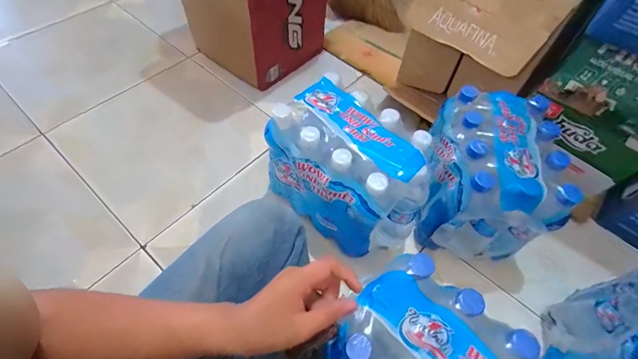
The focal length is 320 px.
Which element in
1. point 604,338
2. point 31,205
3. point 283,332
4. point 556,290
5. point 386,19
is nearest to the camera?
point 283,332

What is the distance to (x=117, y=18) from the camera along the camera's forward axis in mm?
1052

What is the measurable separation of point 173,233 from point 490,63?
71.0cm

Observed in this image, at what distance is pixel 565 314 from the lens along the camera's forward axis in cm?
52.5

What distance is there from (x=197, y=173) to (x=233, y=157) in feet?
0.329

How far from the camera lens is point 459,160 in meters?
0.518

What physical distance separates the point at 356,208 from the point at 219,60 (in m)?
0.789

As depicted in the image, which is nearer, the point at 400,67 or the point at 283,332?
the point at 283,332

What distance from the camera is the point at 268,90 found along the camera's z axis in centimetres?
87.7

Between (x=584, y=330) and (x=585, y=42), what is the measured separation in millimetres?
488

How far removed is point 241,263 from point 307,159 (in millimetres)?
184

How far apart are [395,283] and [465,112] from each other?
35.5 cm

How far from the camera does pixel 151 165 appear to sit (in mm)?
771

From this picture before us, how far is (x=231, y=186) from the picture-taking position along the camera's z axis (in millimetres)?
686

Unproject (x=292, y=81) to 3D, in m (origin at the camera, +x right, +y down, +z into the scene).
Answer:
(-0.074, -0.273, 0.891)

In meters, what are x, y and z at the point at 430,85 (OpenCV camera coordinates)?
(0.308, -0.261, 0.880)

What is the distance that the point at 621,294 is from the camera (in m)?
0.463

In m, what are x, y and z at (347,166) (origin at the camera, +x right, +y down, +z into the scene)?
(0.042, -0.019, 0.475)

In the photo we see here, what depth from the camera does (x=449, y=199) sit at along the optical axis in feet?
1.668

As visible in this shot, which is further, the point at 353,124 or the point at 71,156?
the point at 71,156

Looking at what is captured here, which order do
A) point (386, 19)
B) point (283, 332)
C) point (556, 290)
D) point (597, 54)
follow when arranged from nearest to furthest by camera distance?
point (283, 332)
point (597, 54)
point (556, 290)
point (386, 19)

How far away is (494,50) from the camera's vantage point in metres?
0.618
